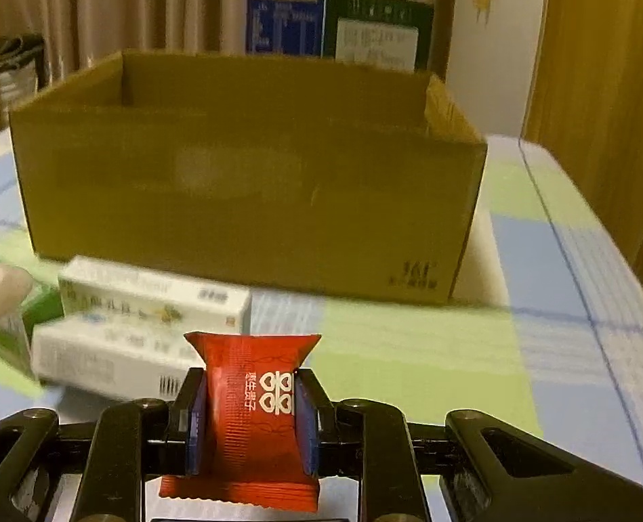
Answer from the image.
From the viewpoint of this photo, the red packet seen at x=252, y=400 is 0.127m away.
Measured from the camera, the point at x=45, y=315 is 0.245m away.
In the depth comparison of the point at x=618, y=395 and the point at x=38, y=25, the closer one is the point at x=618, y=395.
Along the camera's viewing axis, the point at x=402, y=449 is 0.080m out.
